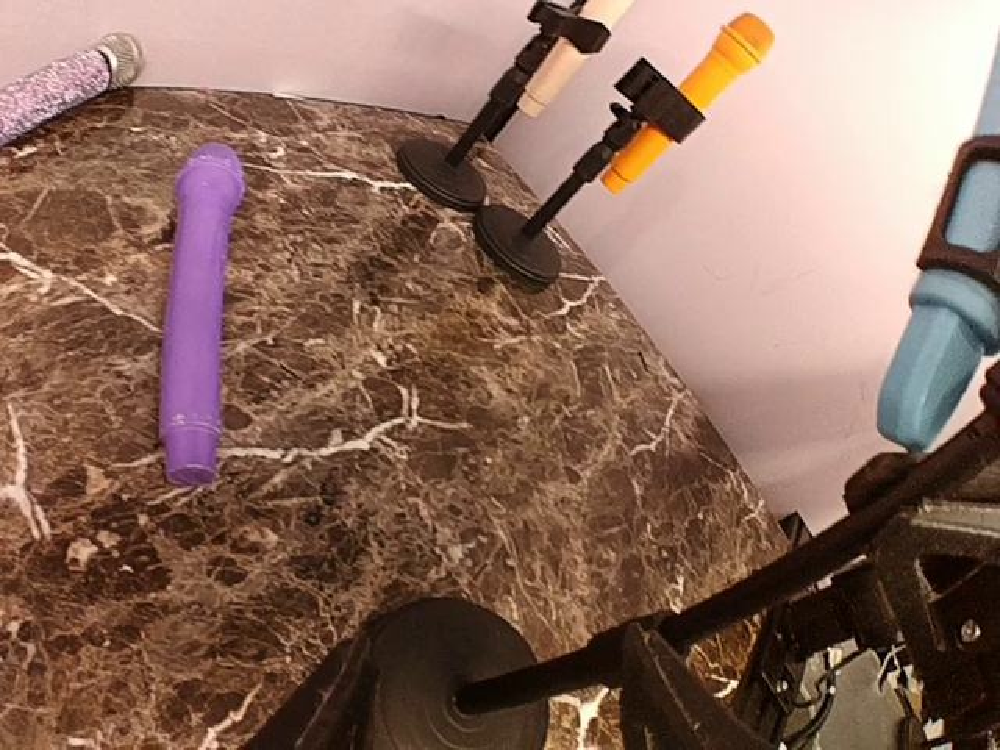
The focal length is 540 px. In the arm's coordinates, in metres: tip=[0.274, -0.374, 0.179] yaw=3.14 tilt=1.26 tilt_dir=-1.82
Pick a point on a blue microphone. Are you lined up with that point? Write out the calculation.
Blue microphone: pixel (953, 332)
Spot straight below the gripper: (277, 715)
Gap right in the picture ≈ 0.072 m
Gap up in the picture ≈ 0.051 m
Picture right, in the arm's axes = (cos(yaw), sin(yaw)) = (cos(3.14), sin(3.14)) = (-1.000, 0.002)
Picture up, in the arm's axes = (-sin(yaw), cos(yaw)) = (-0.002, -1.000)
Move = gap right * picture right + gap up * picture up = 0.072 * (-1.000, 0.002) + 0.051 * (-0.002, -1.000) = (-0.072, -0.051) m
Goal = tip + move = (0.274, -0.374) + (-0.072, -0.051) = (0.202, -0.425) m
Length of the move = sqrt((-0.072)^2 + (-0.051)^2) = 0.088 m
Lined up (within 0.02 m)? 0.088 >= 0.02, so no
